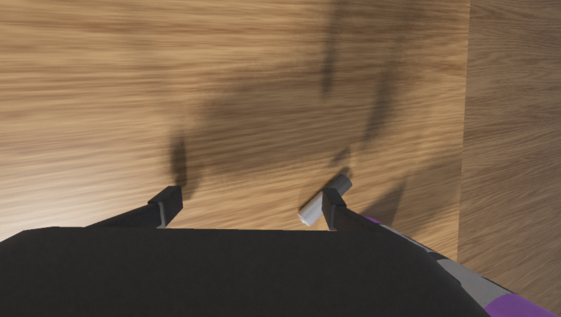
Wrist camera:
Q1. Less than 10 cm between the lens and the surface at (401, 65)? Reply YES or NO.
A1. NO

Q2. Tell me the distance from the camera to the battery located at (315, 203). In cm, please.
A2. about 18.1 cm

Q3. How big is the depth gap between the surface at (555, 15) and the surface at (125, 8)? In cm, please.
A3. about 127.2 cm

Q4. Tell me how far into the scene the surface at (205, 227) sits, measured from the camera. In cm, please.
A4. about 16.3 cm

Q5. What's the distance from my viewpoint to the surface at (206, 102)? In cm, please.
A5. about 15.2 cm

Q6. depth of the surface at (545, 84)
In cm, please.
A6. about 147.0 cm

